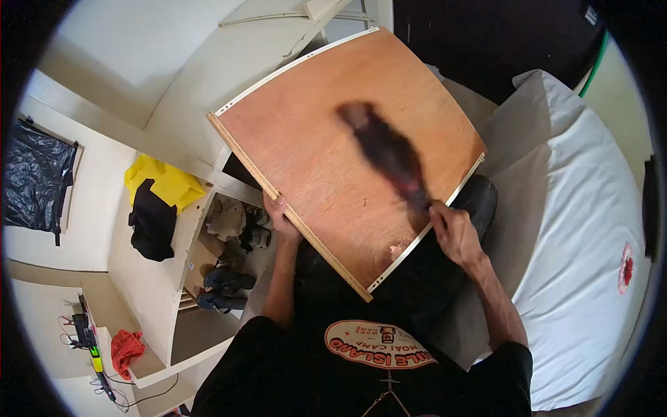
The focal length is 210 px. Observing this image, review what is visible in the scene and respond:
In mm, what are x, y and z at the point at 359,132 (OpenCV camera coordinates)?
(47, -139, 368)

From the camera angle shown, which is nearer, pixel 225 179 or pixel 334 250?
pixel 334 250

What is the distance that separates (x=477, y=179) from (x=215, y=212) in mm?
982

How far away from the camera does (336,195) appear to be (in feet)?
1.19

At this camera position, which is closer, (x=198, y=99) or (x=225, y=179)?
(x=225, y=179)

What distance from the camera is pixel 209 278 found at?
2.488 ft

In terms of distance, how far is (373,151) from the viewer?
375 mm

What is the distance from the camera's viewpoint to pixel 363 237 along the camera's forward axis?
36.8 centimetres

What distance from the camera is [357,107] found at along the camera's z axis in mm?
358

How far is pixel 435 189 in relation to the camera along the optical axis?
40.5 centimetres

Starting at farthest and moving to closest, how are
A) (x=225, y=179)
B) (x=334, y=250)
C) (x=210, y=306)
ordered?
(x=210, y=306) > (x=225, y=179) > (x=334, y=250)

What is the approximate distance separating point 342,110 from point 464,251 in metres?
0.32

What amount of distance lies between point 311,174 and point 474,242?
30.2cm

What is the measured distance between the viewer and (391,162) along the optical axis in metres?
0.38

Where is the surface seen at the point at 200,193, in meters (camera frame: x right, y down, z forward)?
(-0.260, -0.031, 0.359)

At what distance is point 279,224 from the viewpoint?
0.34 m

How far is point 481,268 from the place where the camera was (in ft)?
0.93

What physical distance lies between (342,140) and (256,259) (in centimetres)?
69.2

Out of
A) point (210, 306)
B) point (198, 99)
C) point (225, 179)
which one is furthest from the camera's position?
point (210, 306)

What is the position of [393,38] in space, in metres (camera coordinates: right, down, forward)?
(0.156, -0.445, 0.410)

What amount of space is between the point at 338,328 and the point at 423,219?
0.836 ft

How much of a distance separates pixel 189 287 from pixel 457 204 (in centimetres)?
108.6
